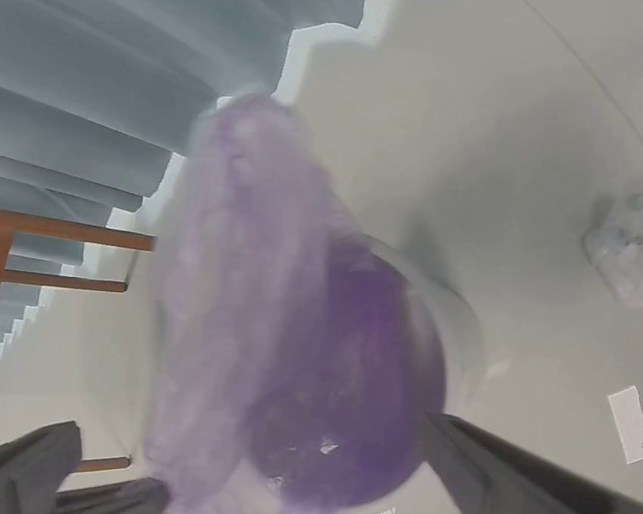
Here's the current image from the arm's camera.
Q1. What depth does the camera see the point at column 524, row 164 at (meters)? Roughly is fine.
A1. 0.45 metres

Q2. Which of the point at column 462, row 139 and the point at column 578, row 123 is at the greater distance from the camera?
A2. The point at column 462, row 139

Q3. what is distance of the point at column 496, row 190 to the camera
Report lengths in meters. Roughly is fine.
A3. 0.47 metres

